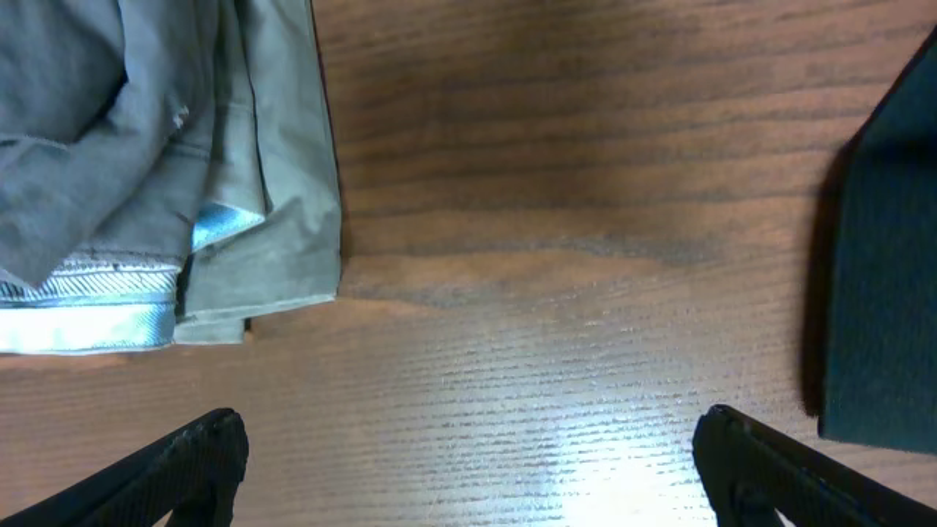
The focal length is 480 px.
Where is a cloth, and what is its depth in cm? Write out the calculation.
Location: (880, 407)
Opposite edges: (878, 107), (878, 445)
Apparent size = 445 - 107 = 338 px
True size ≈ 11.4 cm
Depth = focal length × true size / apparent size = 480 × 11.4 / 338 = 16.2 cm
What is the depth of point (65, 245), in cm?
11.3
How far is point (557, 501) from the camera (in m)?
0.182
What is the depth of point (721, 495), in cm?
8.6
